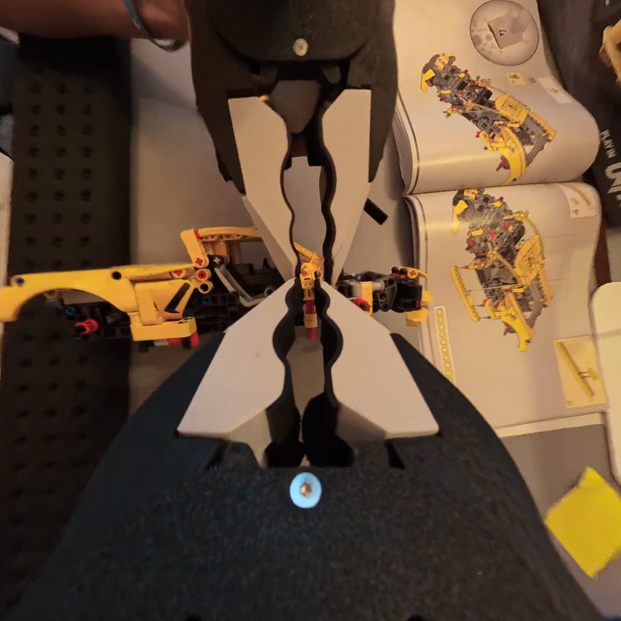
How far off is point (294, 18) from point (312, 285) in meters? Approx. 0.113 meters
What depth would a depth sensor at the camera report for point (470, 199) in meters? Approx. 0.264 meters
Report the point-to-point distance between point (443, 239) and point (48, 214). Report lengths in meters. Approx. 0.370 meters
